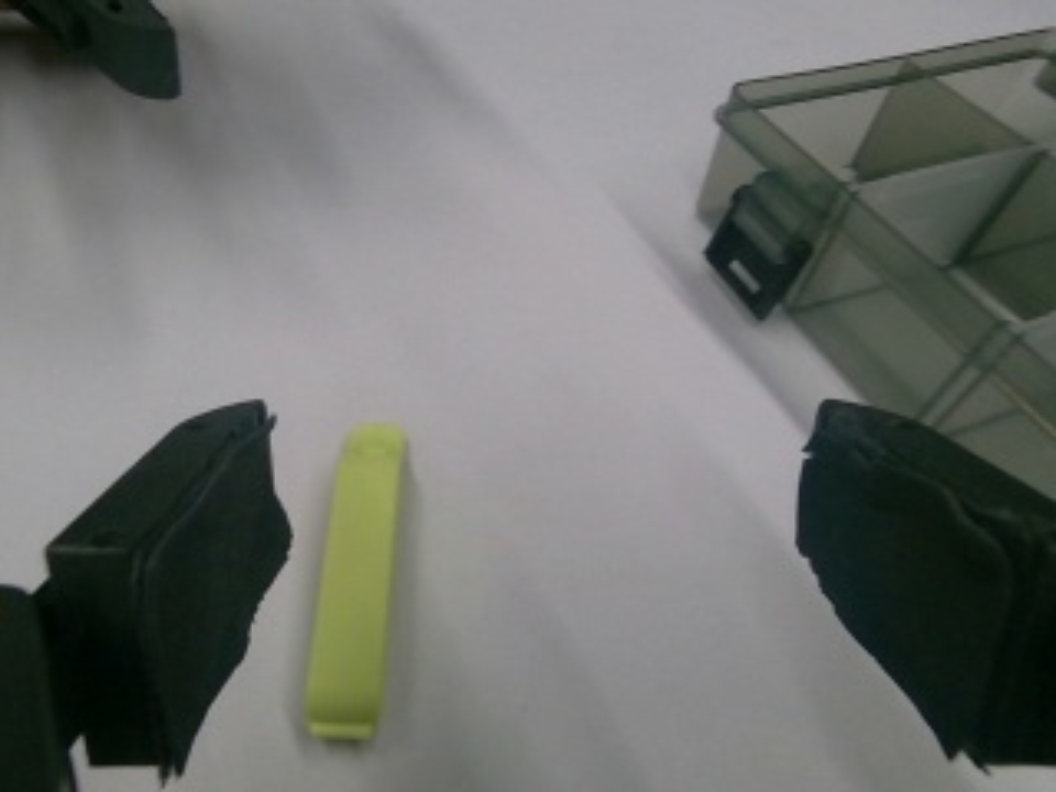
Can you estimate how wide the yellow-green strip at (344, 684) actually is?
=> About 1.3cm
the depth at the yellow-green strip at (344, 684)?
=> About 12.5cm
